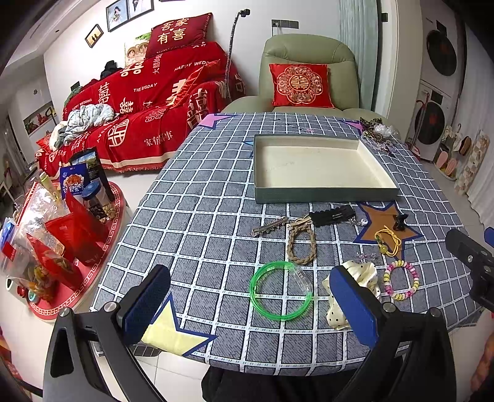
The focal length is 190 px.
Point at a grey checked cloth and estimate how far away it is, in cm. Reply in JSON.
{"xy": [193, 222], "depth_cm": 30.6}
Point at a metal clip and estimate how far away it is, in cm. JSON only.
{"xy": [268, 228], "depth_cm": 28.3}
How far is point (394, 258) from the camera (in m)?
0.229
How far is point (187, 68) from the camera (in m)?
1.275
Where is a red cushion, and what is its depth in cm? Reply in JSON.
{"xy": [299, 84], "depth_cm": 101.8}
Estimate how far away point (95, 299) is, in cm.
20.1
